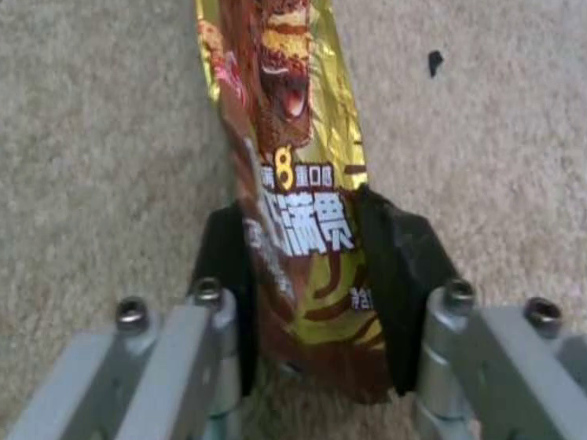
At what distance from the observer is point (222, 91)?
121mm

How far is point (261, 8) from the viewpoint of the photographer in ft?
0.422

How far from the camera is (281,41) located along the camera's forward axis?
5.03 inches

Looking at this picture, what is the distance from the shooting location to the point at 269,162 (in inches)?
4.79

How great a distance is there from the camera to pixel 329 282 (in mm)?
120

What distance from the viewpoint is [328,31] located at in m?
0.133

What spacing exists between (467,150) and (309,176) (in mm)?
90

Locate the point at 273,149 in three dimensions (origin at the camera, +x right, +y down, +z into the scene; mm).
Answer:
(-6, -17, 122)

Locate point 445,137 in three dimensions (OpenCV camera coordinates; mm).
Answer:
(68, -28, 174)

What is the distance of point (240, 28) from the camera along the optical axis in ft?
0.414

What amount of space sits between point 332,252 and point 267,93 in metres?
0.044

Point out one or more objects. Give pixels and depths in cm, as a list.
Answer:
- wrapper (280, 51): 12.7 cm

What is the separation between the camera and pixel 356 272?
122mm

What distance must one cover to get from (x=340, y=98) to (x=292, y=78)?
17 millimetres

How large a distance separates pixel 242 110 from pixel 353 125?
0.038m
